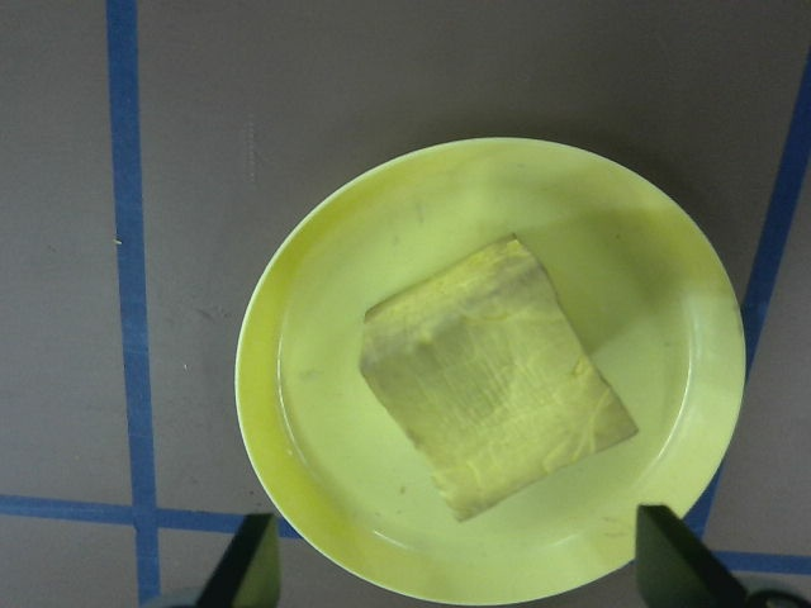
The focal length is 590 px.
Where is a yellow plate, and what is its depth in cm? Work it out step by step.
Location: (638, 275)
Edges: (236, 371), (743, 371)
Apparent size = 743 - 236 = 507 px
True size ≈ 18.6 cm
Distance from the camera = focal length * true size / apparent size = 590 * 18.6 / 507 = 21.6 cm
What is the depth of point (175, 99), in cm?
20.2
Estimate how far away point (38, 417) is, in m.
0.239
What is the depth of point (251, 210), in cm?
21.4
